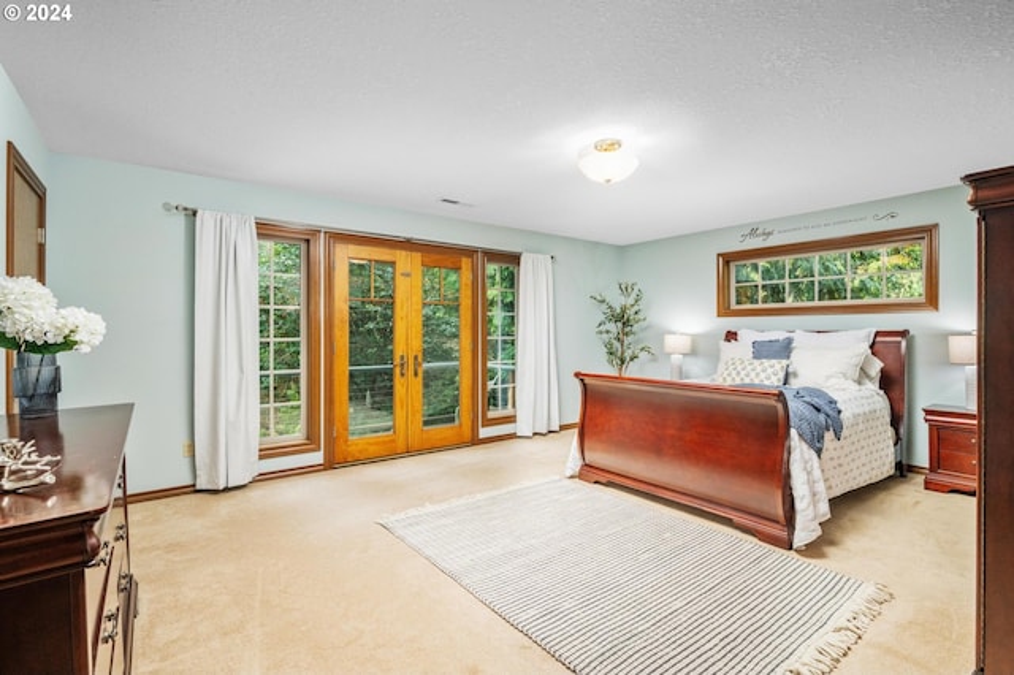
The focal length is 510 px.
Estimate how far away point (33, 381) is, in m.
1.702
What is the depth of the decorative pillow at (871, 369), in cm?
431.2
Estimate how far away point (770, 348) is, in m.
4.719
